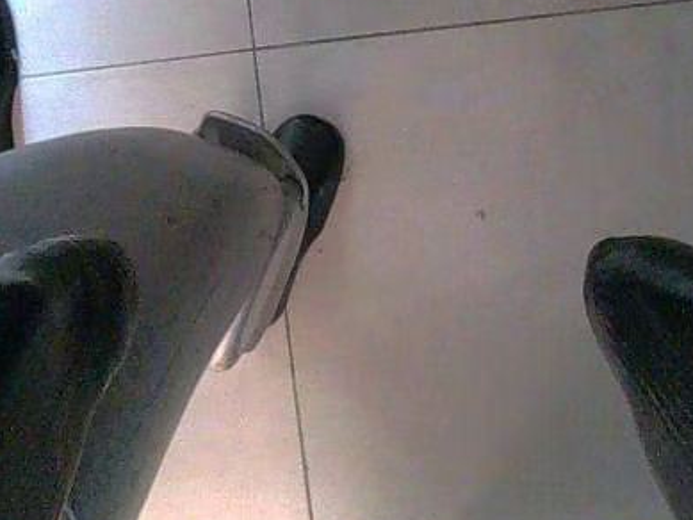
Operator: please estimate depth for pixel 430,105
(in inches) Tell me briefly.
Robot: Pixel 430,105 lies at roughly 23.1 inches from the camera.
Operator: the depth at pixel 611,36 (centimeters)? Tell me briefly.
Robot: Pixel 611,36 lies at roughly 57.8 centimeters from the camera.
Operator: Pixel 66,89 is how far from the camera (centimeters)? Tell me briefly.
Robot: Pixel 66,89 has a depth from the camera of 60.1 centimeters.
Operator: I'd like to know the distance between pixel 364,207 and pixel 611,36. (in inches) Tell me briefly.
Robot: The straight-line distance between pixel 364,207 and pixel 611,36 is 9.8 inches.
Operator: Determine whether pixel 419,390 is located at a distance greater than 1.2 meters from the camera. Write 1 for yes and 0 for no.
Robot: 0
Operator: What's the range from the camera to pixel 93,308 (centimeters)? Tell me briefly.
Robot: The range from the camera to pixel 93,308 is 9.2 centimeters.
